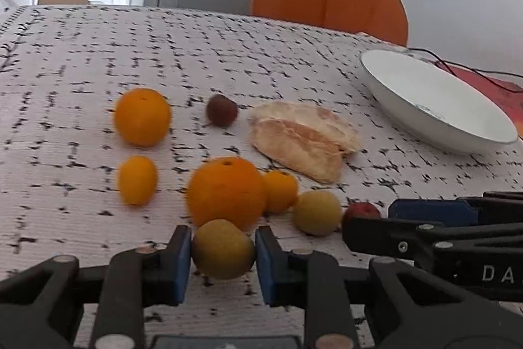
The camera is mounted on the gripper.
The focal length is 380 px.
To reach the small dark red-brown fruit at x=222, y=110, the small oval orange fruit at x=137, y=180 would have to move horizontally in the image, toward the right.
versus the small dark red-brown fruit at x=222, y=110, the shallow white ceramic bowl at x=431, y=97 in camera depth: farther
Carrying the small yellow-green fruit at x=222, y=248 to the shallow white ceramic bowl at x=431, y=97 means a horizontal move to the right in the frame.
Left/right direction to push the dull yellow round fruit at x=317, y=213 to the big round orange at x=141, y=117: left.
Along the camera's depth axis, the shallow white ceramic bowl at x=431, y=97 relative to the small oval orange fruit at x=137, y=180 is farther.
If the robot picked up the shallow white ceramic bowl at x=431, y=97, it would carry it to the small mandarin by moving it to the left in the frame.
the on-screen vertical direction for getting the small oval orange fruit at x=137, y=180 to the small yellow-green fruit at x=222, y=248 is down
